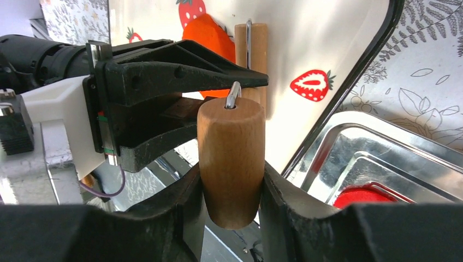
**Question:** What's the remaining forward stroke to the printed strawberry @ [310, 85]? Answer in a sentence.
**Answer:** Only counting the approach direction, the printed strawberry @ [310, 85] is forward of the fingertip plane by 98 mm.

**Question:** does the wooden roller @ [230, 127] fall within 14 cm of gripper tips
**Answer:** Yep

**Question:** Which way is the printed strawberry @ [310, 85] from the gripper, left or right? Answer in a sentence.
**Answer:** The side of the gripper that the printed strawberry @ [310, 85] is on is the right.

